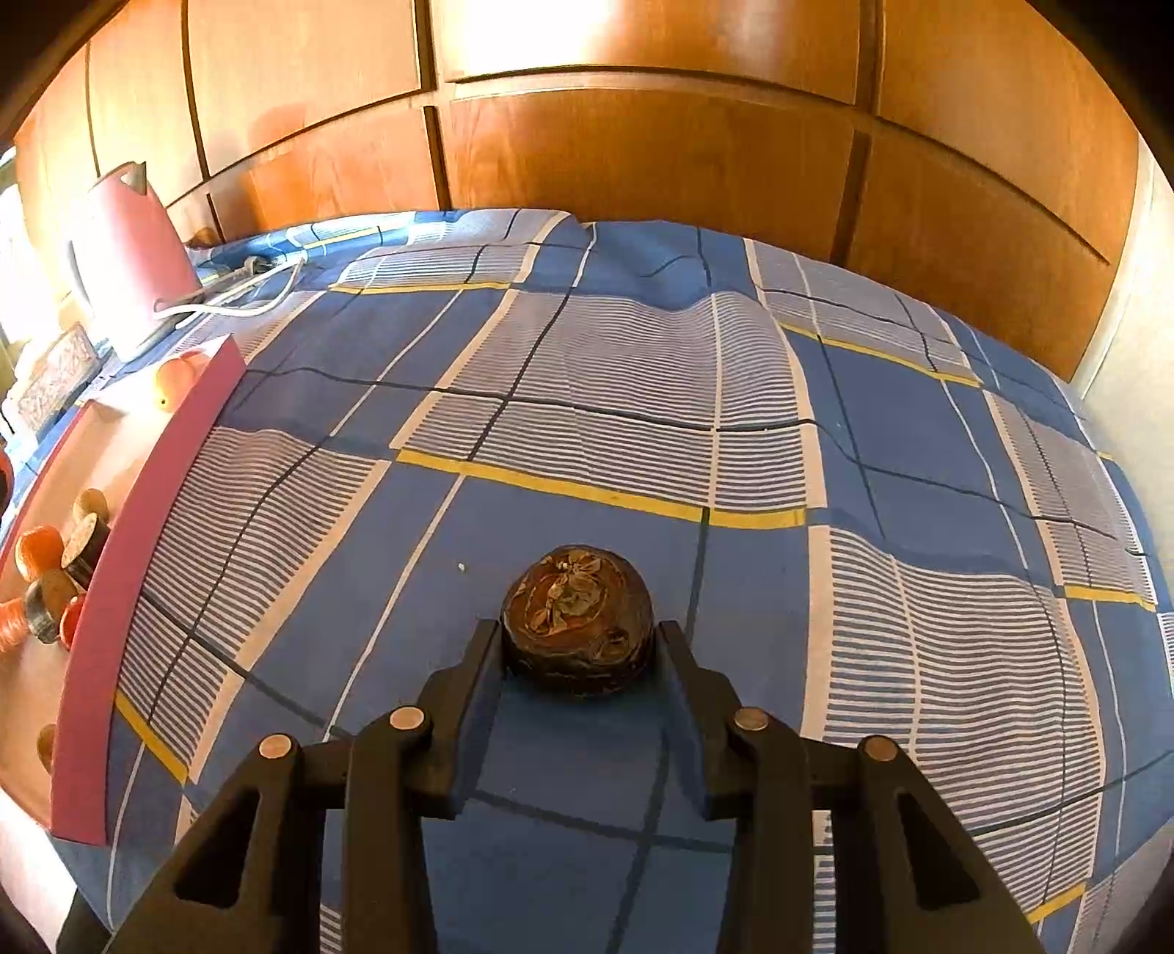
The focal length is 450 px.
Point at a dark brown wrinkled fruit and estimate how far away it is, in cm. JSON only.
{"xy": [577, 623], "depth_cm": 11.0}
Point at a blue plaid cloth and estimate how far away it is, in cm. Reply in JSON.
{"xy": [660, 410], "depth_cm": 19.4}
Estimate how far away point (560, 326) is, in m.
0.24
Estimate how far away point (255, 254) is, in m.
0.40
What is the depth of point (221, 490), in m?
0.17
